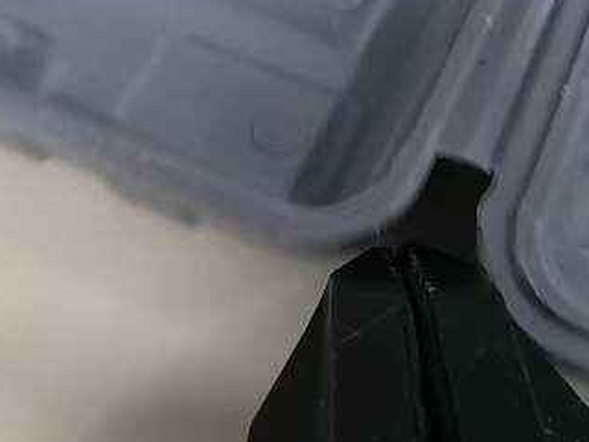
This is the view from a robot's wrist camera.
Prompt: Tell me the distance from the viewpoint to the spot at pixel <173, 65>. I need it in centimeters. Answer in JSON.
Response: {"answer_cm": 10.6}

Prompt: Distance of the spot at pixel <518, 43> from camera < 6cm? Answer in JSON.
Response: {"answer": false}

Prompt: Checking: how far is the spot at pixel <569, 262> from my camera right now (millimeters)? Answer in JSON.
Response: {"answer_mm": 86}

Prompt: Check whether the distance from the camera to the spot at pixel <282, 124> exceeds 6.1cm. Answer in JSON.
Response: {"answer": true}

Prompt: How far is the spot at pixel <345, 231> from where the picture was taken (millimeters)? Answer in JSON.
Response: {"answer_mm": 90}

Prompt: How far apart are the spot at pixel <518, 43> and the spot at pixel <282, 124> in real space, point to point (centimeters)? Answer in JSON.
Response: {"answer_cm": 3.5}

